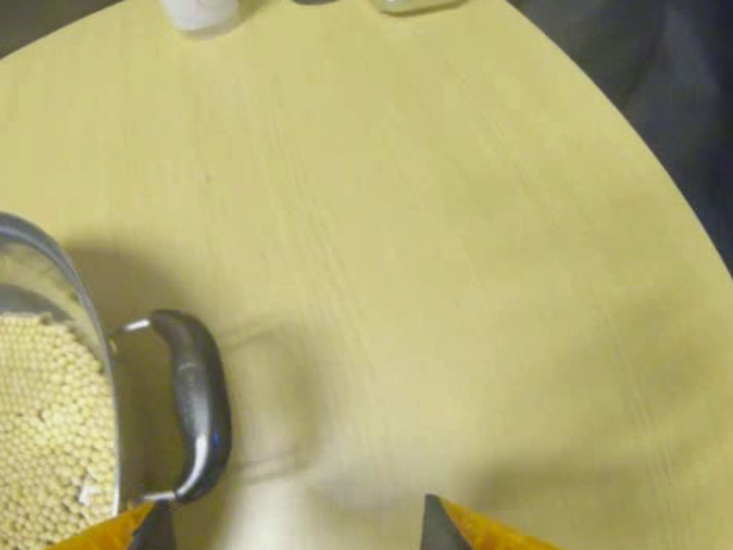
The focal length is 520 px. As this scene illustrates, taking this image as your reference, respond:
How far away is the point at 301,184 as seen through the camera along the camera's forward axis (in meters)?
0.288

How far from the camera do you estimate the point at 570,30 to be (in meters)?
0.596

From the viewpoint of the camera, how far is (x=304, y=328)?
0.246 m

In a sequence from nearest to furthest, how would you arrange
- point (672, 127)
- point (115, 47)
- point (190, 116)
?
point (190, 116) → point (115, 47) → point (672, 127)

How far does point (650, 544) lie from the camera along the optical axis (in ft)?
0.583

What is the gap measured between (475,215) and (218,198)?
150 mm

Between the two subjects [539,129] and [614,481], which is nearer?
[614,481]

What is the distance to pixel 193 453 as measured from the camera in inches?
6.07

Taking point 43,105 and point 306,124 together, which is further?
point 43,105

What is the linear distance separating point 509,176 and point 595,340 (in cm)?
11.4

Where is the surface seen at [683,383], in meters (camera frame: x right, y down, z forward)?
(0.162, 0.056, 0.212)

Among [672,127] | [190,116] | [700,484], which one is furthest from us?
[672,127]

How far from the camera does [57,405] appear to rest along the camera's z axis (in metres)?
0.233

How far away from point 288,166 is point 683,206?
241 mm

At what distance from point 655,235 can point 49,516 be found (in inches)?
14.80

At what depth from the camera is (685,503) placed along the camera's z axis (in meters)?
0.184

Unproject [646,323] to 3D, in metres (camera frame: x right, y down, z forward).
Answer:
(0.144, 0.025, 0.228)

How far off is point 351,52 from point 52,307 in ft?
0.942

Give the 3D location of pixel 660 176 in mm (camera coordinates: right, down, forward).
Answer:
(182, -71, 268)

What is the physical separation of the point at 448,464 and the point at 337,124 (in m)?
0.233

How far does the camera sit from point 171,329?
0.576ft

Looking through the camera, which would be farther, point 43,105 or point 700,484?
point 43,105

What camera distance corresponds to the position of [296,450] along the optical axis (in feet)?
0.712
